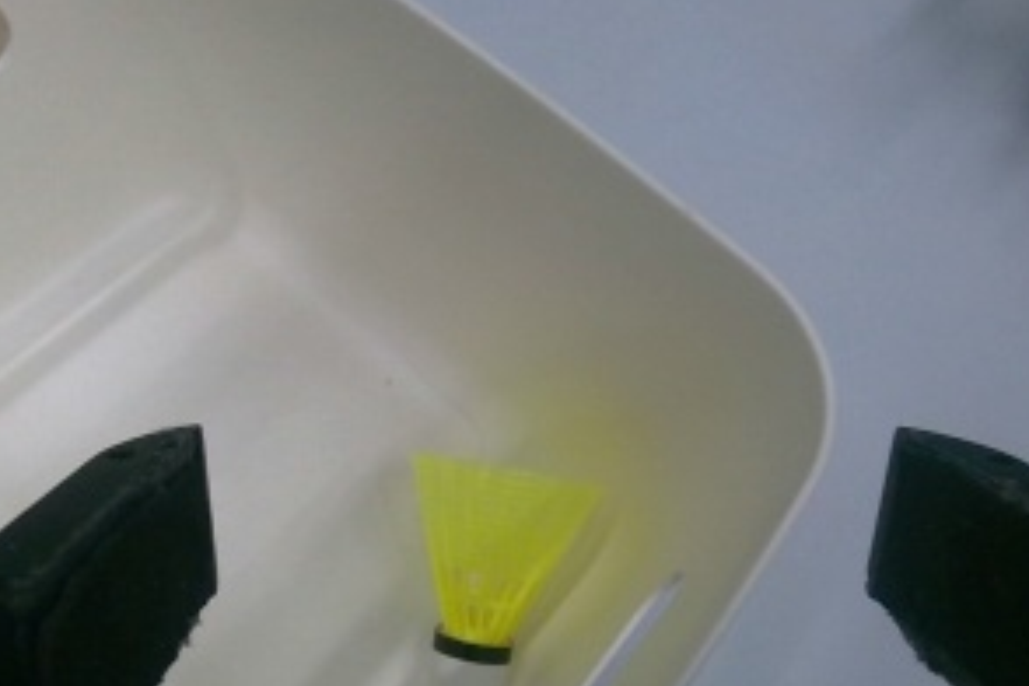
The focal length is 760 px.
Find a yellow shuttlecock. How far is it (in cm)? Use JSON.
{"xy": [498, 558], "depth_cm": 25.2}
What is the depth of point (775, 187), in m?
0.369
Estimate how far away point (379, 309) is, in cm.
29.7
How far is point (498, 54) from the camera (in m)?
0.388
